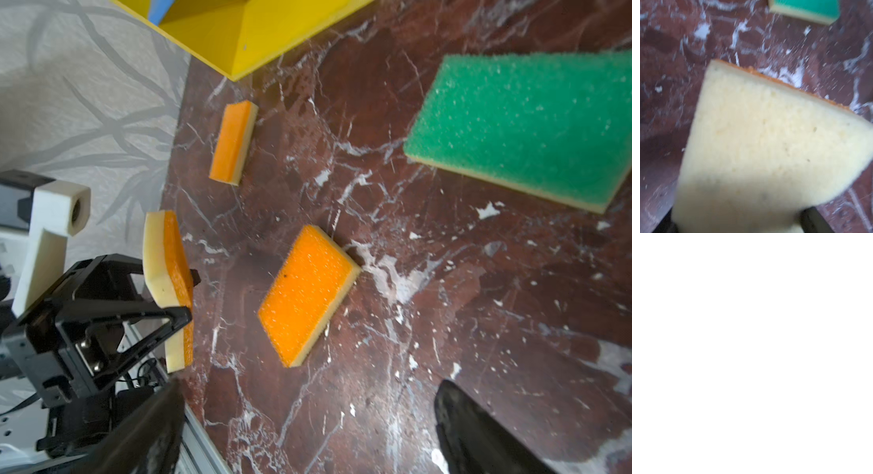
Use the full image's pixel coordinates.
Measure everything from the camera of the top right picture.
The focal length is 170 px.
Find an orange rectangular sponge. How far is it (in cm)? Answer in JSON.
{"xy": [764, 146], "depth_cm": 5.5}
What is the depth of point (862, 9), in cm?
31.7
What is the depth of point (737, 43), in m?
0.212
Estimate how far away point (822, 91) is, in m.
0.257
